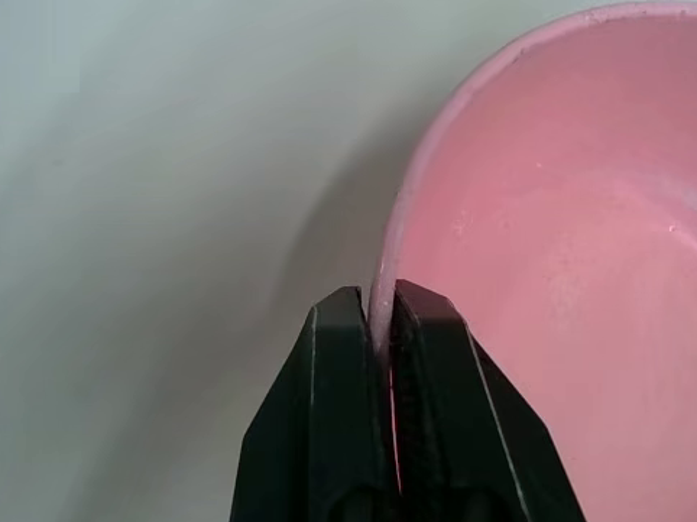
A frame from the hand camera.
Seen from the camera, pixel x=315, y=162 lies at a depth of 153 mm.
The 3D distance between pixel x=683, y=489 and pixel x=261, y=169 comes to 133 mm.
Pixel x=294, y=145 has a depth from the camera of 153 mm.
